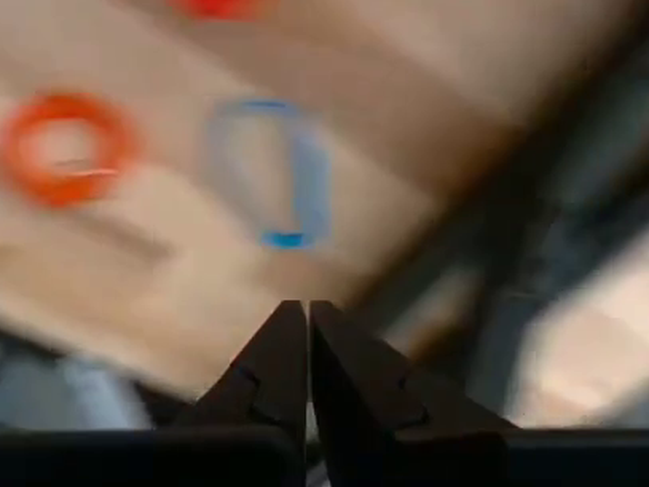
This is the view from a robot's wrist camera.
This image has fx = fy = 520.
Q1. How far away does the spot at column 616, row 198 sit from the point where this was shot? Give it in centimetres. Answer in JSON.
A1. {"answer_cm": 22.7}

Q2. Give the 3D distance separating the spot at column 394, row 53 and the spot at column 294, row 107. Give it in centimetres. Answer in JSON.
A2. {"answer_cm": 4.5}

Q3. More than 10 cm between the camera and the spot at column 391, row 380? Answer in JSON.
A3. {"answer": false}

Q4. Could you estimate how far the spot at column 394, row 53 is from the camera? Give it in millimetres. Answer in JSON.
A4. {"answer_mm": 204}

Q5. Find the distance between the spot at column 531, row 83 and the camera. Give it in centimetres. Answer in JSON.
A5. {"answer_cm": 21.7}

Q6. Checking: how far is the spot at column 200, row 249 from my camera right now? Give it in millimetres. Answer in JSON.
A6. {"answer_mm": 252}

